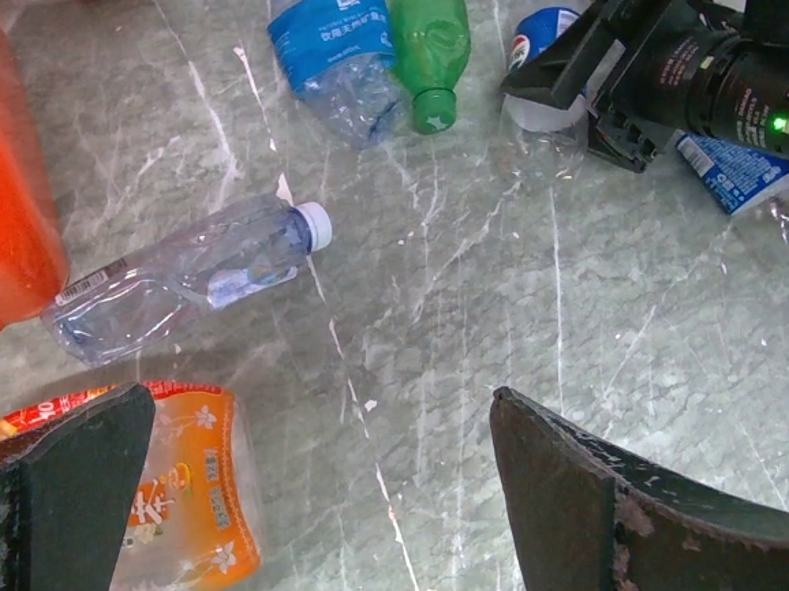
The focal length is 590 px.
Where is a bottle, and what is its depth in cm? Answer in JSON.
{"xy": [238, 251], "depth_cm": 35.2}
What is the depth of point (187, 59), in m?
0.44
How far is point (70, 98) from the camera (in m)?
0.41
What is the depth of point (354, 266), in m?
0.41
